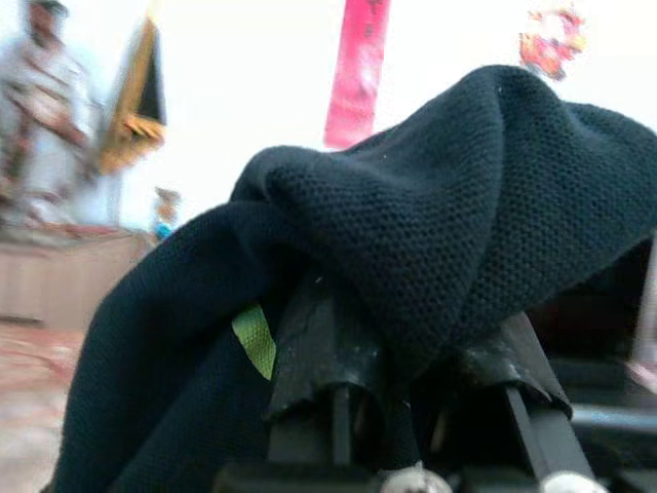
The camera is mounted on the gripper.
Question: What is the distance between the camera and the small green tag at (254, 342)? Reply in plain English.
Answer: 8.6 cm.

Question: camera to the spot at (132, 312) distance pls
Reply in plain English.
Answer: Approximately 7.9 cm.

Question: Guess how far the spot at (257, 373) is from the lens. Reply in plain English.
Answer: Looks like 8.5 cm.

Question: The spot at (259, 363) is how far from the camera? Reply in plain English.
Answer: About 8.6 cm from the camera.

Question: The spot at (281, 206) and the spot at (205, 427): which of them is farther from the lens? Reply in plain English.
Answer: The spot at (205, 427) is farther.

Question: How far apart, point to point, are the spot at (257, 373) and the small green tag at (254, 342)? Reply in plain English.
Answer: About 0.6 cm apart.

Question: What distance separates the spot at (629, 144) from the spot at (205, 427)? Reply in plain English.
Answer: That's roughly 9.0 cm.

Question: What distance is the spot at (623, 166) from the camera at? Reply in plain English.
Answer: Somewhere near 5.8 cm.

